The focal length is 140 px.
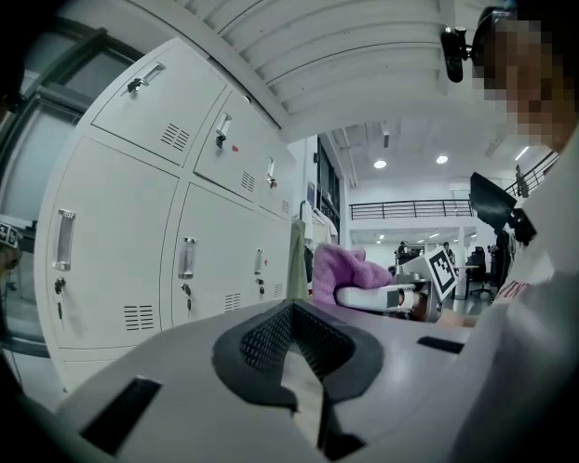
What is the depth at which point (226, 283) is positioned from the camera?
0.434 metres

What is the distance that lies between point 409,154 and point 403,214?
2.602 m

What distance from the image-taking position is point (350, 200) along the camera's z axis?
6.436 meters

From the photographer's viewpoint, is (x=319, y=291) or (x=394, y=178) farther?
(x=394, y=178)

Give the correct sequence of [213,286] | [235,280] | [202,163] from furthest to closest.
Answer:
[235,280], [213,286], [202,163]

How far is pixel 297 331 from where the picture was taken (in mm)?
95

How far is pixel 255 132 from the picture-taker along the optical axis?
55.2cm

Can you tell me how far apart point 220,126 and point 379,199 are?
711.0cm

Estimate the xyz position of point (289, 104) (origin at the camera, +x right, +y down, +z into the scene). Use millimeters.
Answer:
(-13, -1571, 1385)

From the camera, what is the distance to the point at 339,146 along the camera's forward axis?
4.497 m

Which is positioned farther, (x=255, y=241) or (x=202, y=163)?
(x=255, y=241)

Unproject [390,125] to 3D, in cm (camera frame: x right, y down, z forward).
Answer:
(314.4, -335.6, 318.0)

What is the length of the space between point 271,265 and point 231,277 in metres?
0.238

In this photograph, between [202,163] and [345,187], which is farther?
[345,187]

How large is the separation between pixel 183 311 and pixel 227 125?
0.619 m

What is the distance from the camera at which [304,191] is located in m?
2.170

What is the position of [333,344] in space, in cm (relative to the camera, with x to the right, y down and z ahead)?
(2.5, 6.4, 6.4)

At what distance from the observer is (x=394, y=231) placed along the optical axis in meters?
5.623

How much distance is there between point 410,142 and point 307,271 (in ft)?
18.812

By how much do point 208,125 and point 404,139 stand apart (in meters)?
5.917

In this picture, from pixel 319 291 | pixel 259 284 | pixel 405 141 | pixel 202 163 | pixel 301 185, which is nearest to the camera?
pixel 319 291

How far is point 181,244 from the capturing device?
31.1cm

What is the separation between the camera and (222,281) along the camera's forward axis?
419mm
